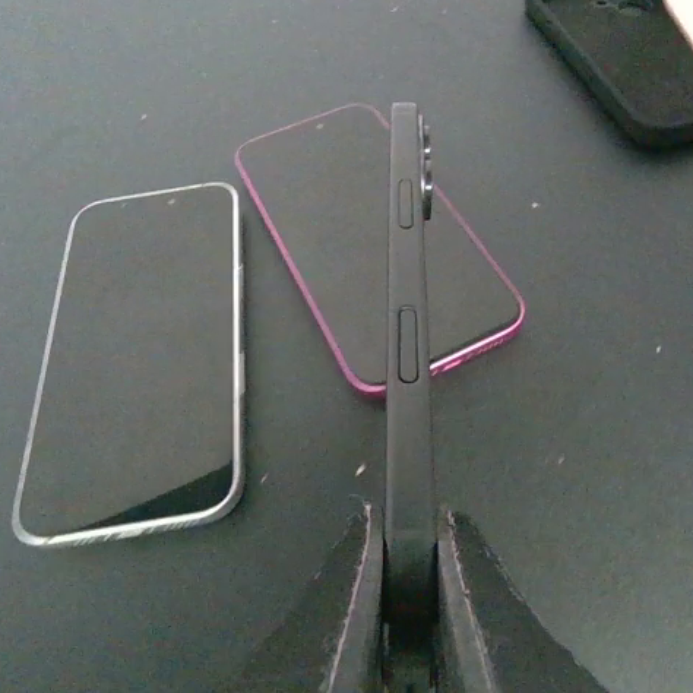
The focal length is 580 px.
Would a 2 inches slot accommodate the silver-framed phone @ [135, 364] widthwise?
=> no
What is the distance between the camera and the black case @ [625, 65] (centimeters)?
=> 30.0 centimeters
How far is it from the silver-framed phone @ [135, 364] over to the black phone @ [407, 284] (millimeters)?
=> 139 millimeters
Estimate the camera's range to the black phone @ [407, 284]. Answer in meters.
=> 0.105 meters
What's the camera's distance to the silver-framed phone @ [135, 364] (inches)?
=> 8.0 inches
